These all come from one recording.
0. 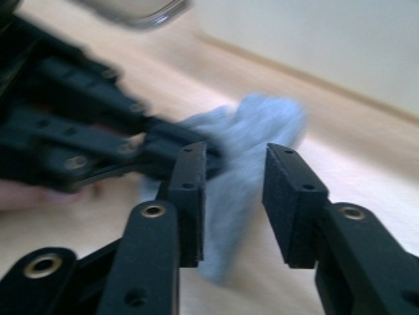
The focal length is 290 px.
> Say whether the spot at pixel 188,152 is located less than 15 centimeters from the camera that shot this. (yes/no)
yes
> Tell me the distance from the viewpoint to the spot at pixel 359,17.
14.3 centimeters
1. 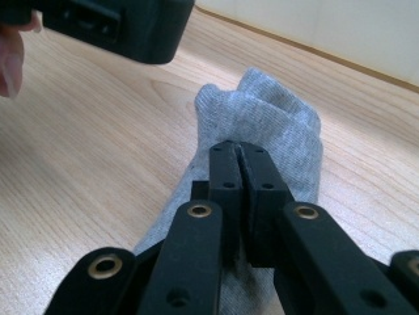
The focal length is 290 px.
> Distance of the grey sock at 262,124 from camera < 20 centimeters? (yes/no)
yes
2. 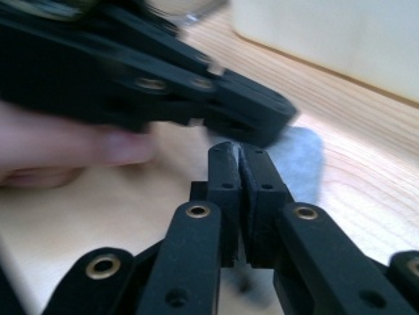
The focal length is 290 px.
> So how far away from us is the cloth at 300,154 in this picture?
11.5 centimeters
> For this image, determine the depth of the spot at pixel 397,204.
13.7 centimeters
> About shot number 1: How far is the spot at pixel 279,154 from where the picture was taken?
10.3 centimeters
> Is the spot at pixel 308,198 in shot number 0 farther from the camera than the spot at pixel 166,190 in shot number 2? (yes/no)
no
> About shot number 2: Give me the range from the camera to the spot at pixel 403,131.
16.2 centimeters
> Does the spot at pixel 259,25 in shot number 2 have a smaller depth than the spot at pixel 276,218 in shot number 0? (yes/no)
no
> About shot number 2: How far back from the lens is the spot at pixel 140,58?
10.1 centimeters
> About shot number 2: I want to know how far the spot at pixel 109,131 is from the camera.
11.6 centimeters
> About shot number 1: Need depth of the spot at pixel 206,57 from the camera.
18.5 centimeters
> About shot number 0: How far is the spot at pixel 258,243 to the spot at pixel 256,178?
3.9 centimeters
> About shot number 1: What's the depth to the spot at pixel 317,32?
16.5 centimeters
